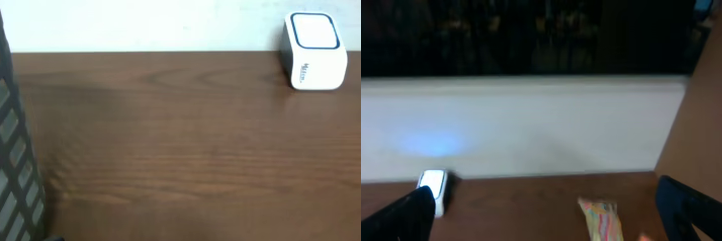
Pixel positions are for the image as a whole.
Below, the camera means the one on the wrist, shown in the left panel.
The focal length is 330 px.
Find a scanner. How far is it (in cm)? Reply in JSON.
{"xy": [314, 50], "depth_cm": 48.8}
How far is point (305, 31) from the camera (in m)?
0.51
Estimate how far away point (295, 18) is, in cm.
52.7
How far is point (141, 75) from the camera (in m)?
0.53
